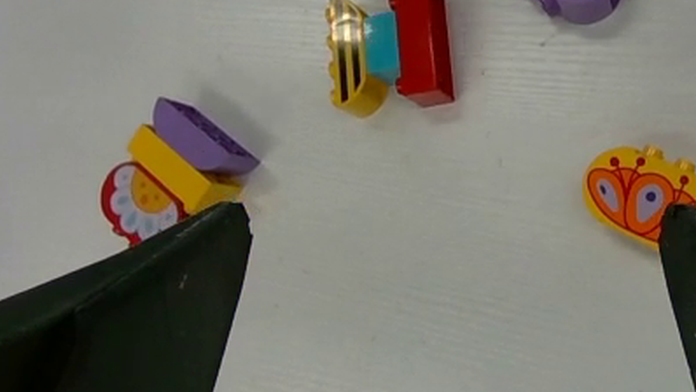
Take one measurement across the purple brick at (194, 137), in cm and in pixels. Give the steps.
Real span ~ 6.3 cm
Endpoints: (156, 106), (239, 174)
Span in pixels = sqrt((239 - 156)**2 + (174 - 106)**2) = 107 px
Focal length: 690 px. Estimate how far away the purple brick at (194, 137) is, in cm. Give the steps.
Depth = focal length * real span / span in pixels = 690 * 6.3 / 107 = 40.6 cm
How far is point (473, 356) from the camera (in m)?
0.353
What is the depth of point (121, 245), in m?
0.430
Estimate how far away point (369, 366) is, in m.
0.368
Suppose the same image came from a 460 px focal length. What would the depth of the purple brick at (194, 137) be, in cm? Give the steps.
Depth = focal length * real span / span in pixels = 460 * 6.3 / 107 = 27.1 cm
